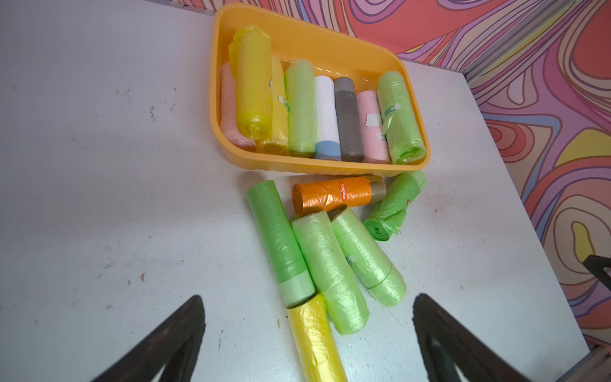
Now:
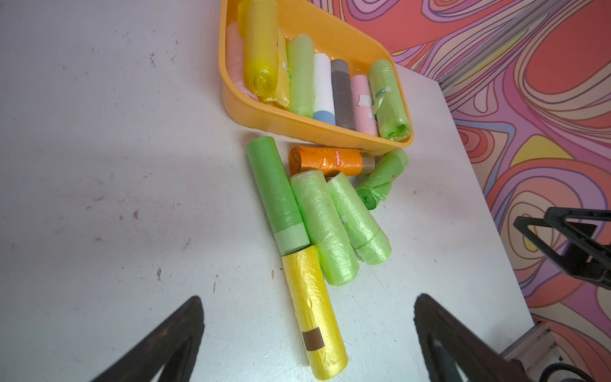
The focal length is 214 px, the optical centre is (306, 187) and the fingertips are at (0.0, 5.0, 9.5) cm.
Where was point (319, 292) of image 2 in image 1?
[325, 348]
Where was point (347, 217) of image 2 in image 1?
[355, 258]
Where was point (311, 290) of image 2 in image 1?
[316, 347]
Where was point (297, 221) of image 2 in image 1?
[300, 270]
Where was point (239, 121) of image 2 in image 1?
[238, 164]
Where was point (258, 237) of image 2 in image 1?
[262, 285]
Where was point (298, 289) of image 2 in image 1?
[303, 345]
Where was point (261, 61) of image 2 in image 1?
[251, 111]
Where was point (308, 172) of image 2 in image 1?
[310, 216]
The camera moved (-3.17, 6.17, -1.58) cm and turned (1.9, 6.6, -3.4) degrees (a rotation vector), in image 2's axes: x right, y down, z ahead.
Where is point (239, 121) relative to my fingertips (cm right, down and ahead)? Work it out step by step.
Match in image 1: (238, 164)
Lens distortion: small
Corrected for the turn = (238, 164) rotated by (-1.9, -6.6, 3.4) degrees = (211, 165)
Disparity in y = 165 - 121 = 44 px
Pixels from centre = 165 - 187 = -22 px
Depth = (focal length * move down - pixels from centre * move ahead) / disparity = (214 * 6.17 - (-22) * (-1.58)) / 44 = (1320.38 - 34.76) / 44 = 1285.62 / 44 = 29.2 cm
Right of the camera: about -9.2 cm
Down from the camera: about -8.5 cm
Offset = (right, down, depth) - fingertips = (-9.2, -8.5, 29.2) - (0.0, 5.0, 9.5) = (-9.2, -13.5, 19.7) cm
If I closed now, would that point be between the fingertips? no
